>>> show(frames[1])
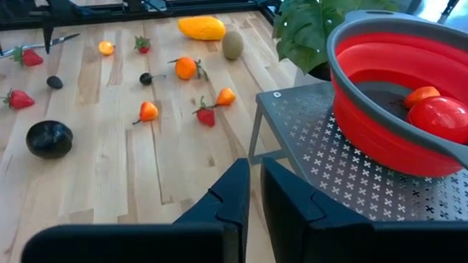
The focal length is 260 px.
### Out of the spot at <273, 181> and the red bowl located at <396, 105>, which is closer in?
the spot at <273, 181>

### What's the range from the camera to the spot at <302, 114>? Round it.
30 cm

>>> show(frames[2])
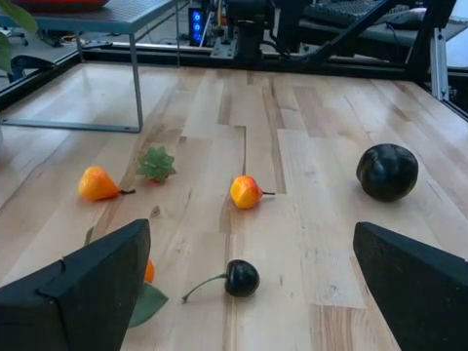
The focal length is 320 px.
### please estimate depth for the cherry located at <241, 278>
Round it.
20 cm

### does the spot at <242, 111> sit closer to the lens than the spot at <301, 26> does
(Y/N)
Y

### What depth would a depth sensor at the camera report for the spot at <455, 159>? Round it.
38 cm

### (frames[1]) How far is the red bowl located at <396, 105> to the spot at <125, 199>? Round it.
37 cm

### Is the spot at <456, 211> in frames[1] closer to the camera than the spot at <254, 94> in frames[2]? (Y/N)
Y

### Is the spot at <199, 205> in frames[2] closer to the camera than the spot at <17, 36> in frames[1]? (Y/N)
Y

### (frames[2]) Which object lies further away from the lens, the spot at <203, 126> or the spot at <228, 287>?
the spot at <203, 126>

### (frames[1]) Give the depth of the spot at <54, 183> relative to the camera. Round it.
37 cm

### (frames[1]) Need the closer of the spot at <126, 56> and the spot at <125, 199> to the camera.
the spot at <125, 199>

